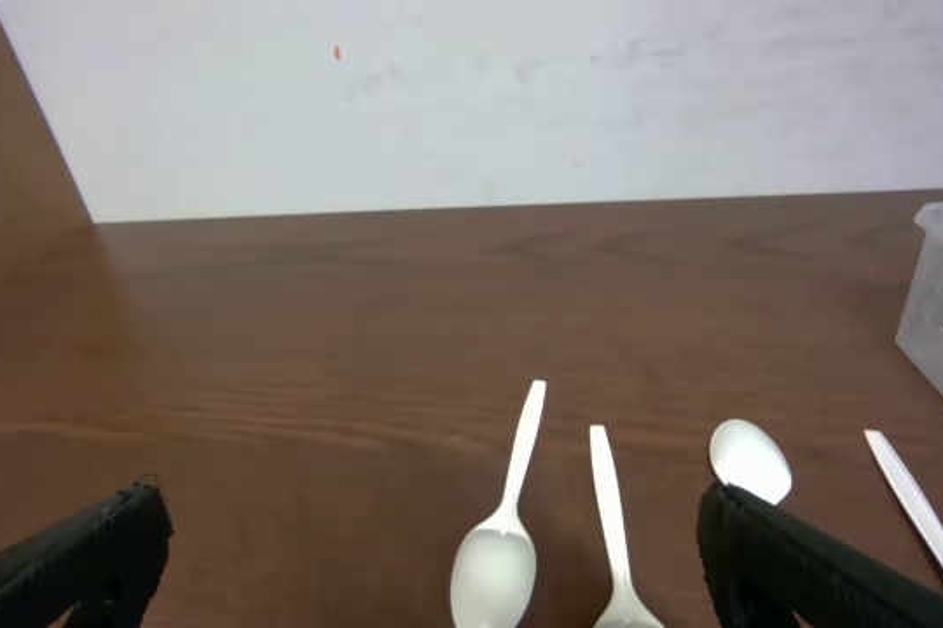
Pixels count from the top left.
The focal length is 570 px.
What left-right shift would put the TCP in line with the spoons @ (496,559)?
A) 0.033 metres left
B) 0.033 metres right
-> B
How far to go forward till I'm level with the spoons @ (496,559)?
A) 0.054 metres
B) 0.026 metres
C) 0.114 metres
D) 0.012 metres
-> C
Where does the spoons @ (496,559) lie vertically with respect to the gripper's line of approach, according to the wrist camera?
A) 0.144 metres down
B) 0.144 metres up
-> A
